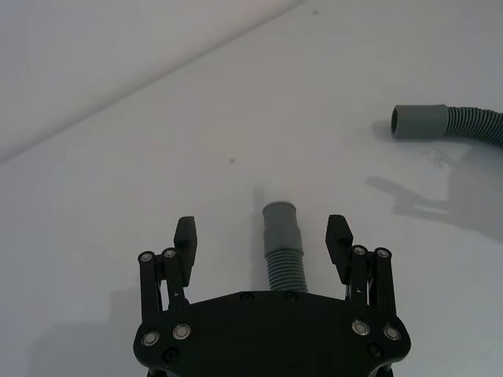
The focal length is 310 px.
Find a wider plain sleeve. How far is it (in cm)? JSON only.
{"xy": [416, 122], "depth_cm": 26.9}
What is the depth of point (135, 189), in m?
0.27
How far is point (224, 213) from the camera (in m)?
0.26
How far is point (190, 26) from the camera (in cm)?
37.5
